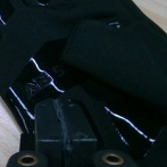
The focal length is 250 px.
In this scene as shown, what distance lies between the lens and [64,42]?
0.118 meters

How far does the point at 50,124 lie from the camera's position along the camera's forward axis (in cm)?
8.0

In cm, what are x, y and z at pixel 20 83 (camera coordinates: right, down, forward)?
(-2.7, 0.0, 10.3)

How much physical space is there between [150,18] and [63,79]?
3.75 inches

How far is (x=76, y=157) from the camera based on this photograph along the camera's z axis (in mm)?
73

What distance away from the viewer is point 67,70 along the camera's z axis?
11.2 cm

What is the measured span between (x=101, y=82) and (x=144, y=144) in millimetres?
31

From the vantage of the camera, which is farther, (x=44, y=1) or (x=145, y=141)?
(x=44, y=1)

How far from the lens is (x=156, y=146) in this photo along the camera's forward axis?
0.341ft

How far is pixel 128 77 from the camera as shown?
0.113 metres

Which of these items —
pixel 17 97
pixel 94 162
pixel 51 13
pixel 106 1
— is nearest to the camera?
pixel 94 162

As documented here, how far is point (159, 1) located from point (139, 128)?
11.7cm

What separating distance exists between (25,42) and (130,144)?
0.207 feet

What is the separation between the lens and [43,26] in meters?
0.119

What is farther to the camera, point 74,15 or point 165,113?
point 74,15

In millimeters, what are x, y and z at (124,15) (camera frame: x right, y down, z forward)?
(22, -38, 150)

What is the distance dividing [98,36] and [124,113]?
0.038 meters

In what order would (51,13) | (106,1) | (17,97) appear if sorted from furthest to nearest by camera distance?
(106,1) > (51,13) > (17,97)

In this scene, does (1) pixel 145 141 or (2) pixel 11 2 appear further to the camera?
(2) pixel 11 2

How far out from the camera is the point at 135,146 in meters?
0.103

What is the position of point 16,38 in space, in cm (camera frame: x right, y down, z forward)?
(-3.1, -2.1, 11.4)

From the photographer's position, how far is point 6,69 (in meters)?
0.108

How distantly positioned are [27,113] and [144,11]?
0.120 m
